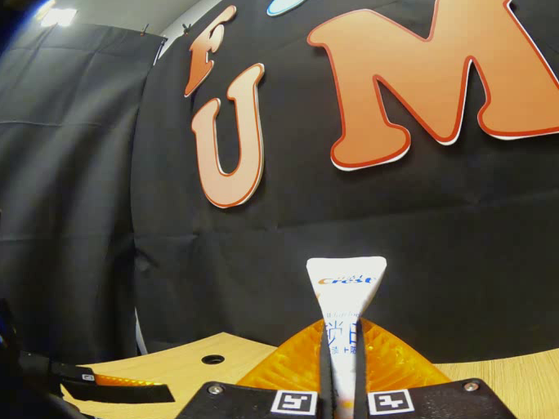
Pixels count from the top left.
what's the real distance point (215, 377) to the white toothpaste tube at (345, 306)
Don't use digits. Four hundred forty-two millimetres.
what's the real distance point (244, 189) to point (133, 195)
Don't use digits. Four hundred seventy-eight millimetres.
what's the real distance point (274, 358) to point (122, 208)
Don't use digits. Eight hundred eight millimetres.
what's the real distance point (291, 372) to point (304, 138)
Don't use digits. Three hundred seventy millimetres.
Point (244, 189): less than 900 millimetres from camera? Yes.
distance camera the white toothpaste tube at (345, 306)
Don't use digits. One hundred thirty-three millimetres.
Need the camera-distance difference: point (304, 138) minus point (274, 358). Don't use digits. Two hundred ninety-nine millimetres.
